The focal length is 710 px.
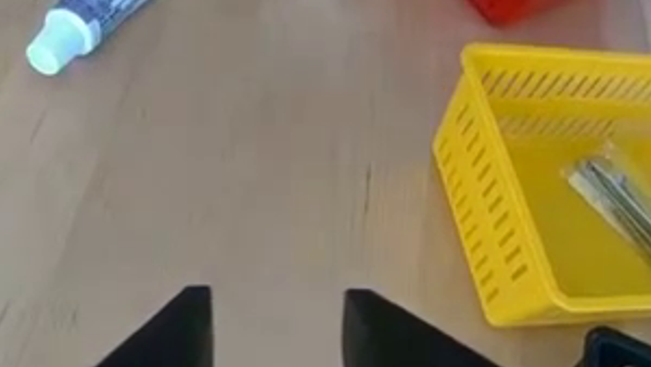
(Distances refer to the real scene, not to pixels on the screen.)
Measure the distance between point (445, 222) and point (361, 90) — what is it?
7.5 cm

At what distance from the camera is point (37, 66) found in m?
0.278

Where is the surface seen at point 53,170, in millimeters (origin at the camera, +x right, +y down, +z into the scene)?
(-107, -5, 264)

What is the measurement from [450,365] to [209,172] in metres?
0.220

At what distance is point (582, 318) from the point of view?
0.301 m

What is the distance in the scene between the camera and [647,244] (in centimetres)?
35.7

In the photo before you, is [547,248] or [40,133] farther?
[547,248]

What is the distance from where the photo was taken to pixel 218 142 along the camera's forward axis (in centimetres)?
29.9

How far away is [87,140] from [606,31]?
1.017 feet

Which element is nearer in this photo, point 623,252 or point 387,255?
point 387,255

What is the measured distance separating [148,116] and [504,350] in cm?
17.6

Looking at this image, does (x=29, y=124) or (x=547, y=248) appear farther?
(x=547, y=248)

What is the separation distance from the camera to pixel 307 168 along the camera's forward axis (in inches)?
12.17

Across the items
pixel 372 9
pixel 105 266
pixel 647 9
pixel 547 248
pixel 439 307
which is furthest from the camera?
pixel 647 9

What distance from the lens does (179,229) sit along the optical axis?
0.892 feet

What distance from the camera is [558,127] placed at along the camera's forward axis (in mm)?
345

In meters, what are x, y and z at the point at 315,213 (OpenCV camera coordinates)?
(-0.005, 0.013, 0.299)

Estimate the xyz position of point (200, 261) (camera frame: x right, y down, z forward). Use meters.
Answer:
(-0.049, 0.030, 0.268)

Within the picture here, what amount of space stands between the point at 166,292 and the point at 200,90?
3.85 inches

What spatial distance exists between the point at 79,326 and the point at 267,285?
74mm

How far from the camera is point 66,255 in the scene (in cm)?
24.9

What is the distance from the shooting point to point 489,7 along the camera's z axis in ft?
1.306

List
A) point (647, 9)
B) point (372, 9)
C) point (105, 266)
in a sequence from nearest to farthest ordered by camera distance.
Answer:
point (105, 266) < point (372, 9) < point (647, 9)
